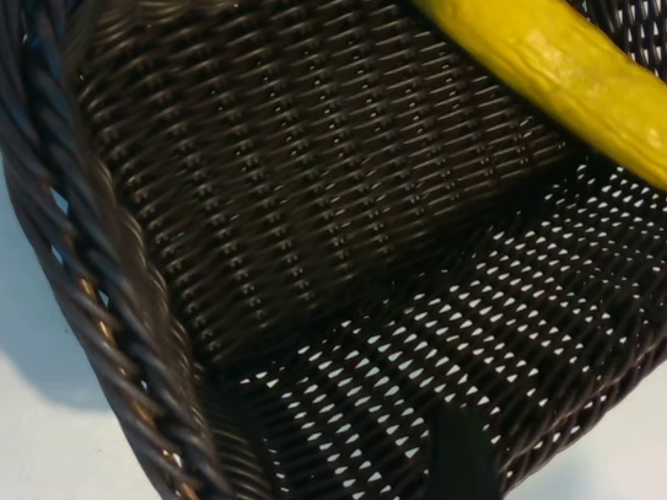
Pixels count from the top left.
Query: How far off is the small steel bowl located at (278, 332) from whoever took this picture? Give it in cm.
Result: The camera can't see the small steel bowl from here.
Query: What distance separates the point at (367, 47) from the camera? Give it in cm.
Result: About 24.2 cm.
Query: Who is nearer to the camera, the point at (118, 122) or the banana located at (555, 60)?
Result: The point at (118, 122).
